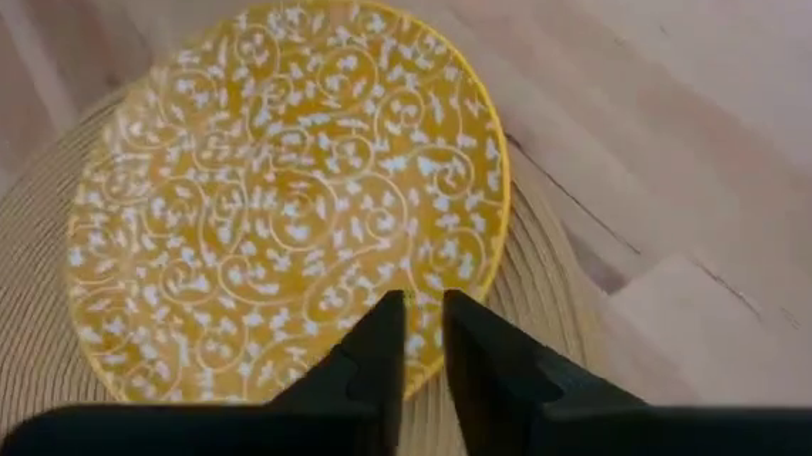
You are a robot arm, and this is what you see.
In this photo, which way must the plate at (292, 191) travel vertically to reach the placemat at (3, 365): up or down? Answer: Down.
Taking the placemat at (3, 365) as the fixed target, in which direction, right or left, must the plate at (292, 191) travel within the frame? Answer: Left.
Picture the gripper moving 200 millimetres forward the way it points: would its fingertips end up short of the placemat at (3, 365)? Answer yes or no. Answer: No.
